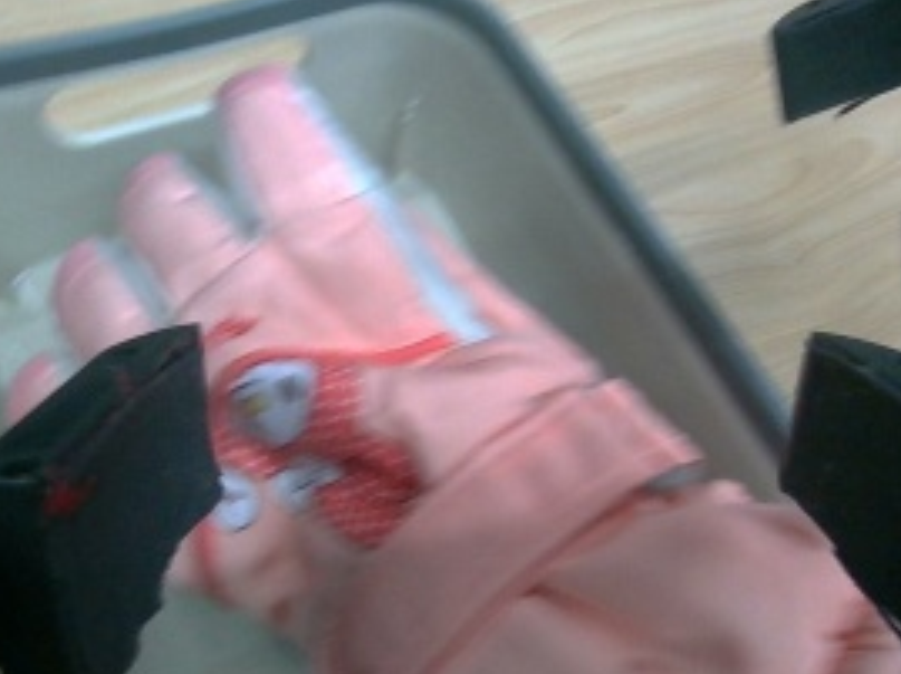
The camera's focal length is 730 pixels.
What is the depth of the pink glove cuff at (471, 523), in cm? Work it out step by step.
Real size ~ 2.3 cm
Edge pixels: (443, 488), (522, 588)
Size in pixels = sqrt((522 - 443)**2 + (588 - 488)**2) = 127 px
Depth = focal length * real size / size in pixels = 730 * 2.3 / 127 = 13.2 cm
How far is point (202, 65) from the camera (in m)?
0.231
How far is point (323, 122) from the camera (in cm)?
17.1
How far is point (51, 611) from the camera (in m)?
0.066
